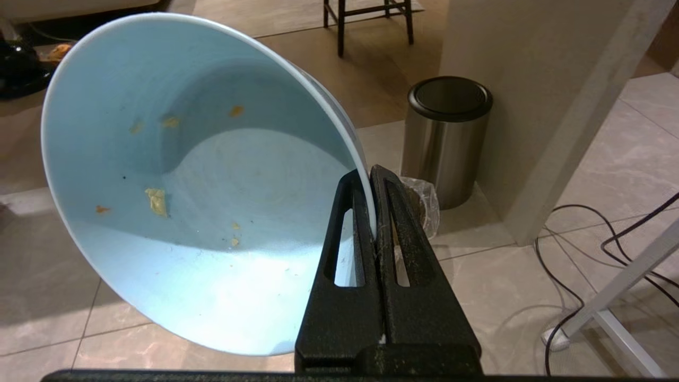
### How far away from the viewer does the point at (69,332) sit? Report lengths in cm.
83.2

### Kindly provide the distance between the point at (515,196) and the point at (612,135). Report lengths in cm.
59.9

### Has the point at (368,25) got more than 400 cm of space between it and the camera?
no

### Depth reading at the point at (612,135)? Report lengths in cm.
116.2

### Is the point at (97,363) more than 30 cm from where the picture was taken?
yes

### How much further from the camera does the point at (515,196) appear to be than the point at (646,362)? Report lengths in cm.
30.0

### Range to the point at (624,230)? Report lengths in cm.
92.1

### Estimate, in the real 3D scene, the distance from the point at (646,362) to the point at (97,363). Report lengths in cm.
110.0

